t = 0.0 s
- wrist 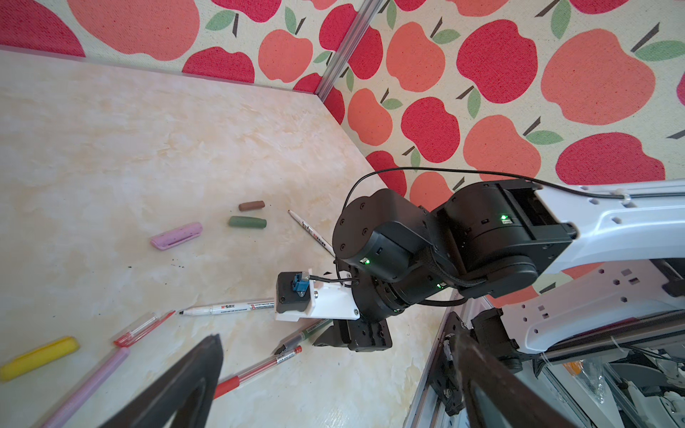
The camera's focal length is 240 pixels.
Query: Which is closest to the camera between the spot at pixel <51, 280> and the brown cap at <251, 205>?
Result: The spot at pixel <51, 280>
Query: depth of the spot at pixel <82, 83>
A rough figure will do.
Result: 36 centimeters
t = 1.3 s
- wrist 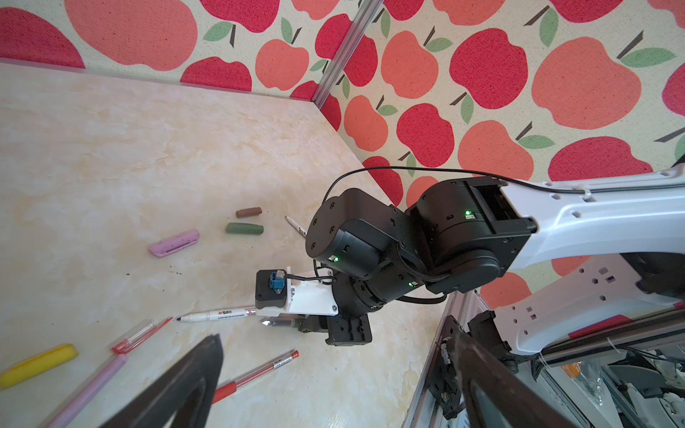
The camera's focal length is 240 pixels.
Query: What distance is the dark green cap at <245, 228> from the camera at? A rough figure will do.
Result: 38 centimeters
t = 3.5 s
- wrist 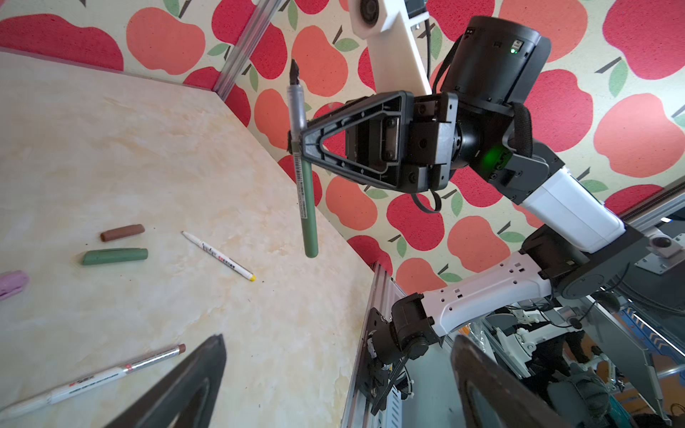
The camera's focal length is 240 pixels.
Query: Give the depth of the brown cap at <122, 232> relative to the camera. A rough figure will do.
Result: 30 centimeters
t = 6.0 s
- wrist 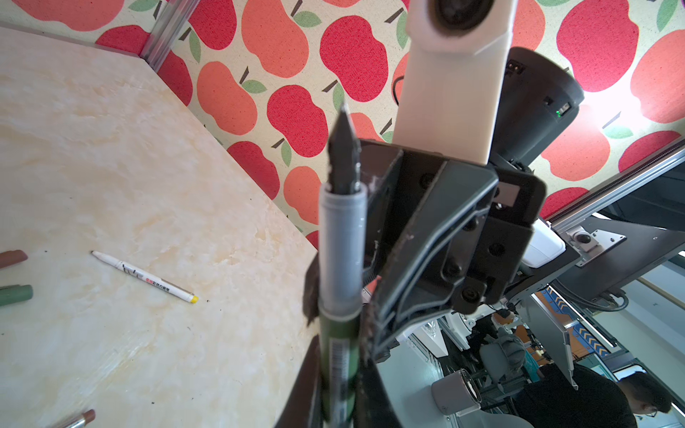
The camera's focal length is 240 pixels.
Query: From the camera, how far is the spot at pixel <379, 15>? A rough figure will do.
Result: 56 centimeters
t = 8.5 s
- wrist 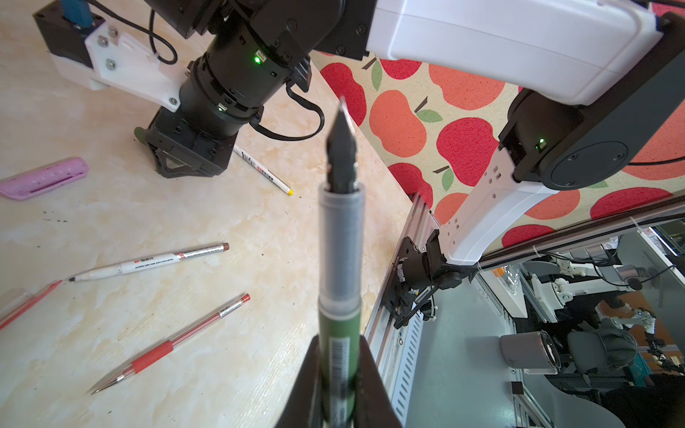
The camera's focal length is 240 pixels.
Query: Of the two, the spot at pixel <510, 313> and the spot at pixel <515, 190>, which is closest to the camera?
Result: The spot at pixel <515, 190>
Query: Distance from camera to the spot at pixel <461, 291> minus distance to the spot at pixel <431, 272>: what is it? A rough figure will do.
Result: 24 centimeters
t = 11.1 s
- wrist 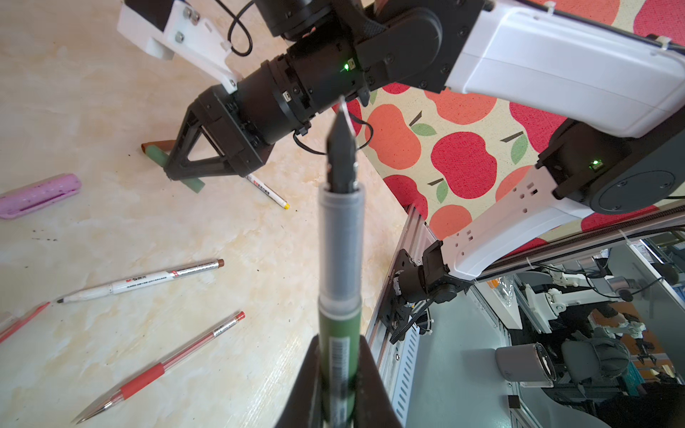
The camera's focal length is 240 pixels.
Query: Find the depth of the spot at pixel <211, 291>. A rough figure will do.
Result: 28 centimeters
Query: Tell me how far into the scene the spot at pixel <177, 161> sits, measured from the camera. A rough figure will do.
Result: 23 centimeters
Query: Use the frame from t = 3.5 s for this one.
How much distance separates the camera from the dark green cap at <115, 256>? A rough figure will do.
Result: 28 centimeters
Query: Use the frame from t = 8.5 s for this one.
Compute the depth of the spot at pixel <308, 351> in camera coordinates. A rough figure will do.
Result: 8 centimeters
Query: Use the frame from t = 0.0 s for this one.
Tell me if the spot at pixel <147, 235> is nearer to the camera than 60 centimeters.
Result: Yes
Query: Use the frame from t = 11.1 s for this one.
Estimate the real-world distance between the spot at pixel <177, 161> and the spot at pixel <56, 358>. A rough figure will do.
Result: 17 centimeters
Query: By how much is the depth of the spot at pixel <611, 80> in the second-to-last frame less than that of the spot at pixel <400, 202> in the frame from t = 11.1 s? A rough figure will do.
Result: 60 centimeters
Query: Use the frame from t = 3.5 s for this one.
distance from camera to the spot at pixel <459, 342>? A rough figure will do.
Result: 9 centimeters
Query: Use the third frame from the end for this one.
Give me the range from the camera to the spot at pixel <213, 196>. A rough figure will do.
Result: 50 centimeters
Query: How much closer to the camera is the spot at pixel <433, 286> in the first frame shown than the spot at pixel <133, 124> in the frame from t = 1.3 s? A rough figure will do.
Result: 16 centimeters
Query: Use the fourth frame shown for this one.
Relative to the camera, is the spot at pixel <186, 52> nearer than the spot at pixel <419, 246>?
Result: No
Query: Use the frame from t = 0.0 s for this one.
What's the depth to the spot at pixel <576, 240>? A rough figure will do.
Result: 19 centimeters
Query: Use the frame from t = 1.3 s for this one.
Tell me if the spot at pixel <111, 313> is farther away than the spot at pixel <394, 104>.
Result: No
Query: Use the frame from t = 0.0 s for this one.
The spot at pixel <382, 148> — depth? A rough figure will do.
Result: 81 centimeters
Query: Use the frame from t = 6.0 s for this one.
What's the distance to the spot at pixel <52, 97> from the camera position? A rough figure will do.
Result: 36 centimeters
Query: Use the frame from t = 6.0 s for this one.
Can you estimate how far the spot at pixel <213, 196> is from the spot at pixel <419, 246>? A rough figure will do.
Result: 51 centimeters
